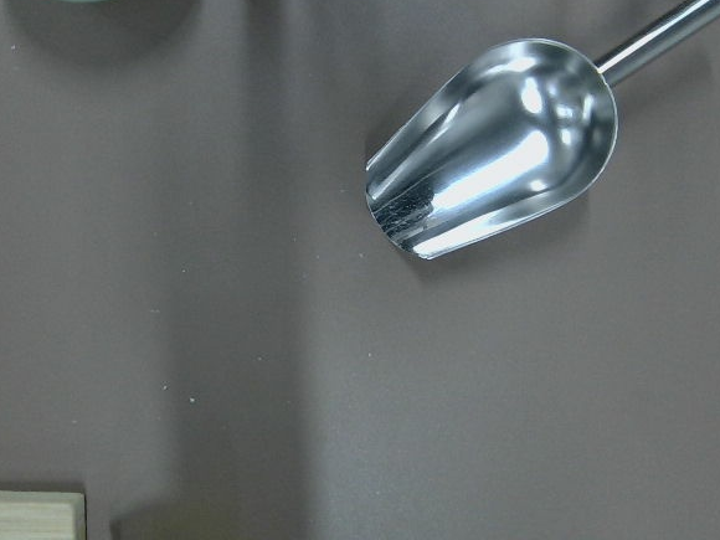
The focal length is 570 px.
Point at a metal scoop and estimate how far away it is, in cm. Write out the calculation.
Position in the image: (515, 137)
Edge pixels: (525, 39), (588, 186)
Apparent size = sqrt((588 - 525)^2 + (186 - 39)^2) = 160 px
Actual size ≈ 9.3 cm
Distance = focal length * actual size / apparent size = 570 * 9.3 / 160 = 33.1 cm
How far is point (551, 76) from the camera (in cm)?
33.1
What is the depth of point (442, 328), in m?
0.363
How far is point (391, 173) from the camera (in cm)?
35.0
